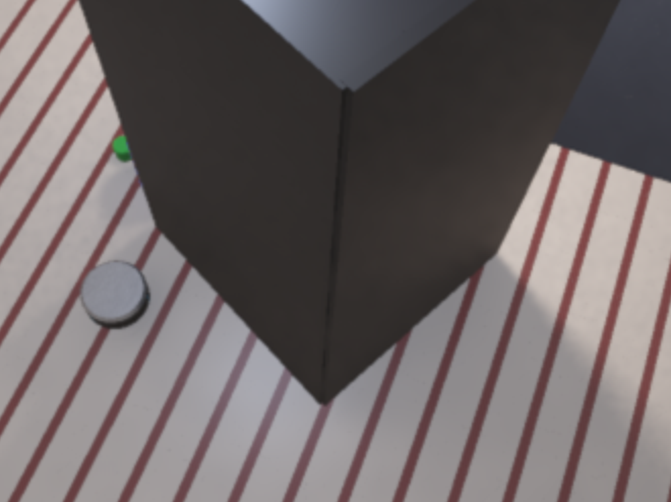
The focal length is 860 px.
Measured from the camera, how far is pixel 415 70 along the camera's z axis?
51.3cm

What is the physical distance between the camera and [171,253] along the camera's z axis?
45.23 inches

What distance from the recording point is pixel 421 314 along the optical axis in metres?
1.087

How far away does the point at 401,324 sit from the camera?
3.412 feet

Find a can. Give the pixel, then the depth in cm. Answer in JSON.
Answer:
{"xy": [114, 295], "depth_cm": 108.2}

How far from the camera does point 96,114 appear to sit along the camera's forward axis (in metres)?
1.238

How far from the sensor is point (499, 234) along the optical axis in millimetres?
1077

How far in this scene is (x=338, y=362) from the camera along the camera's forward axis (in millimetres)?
942
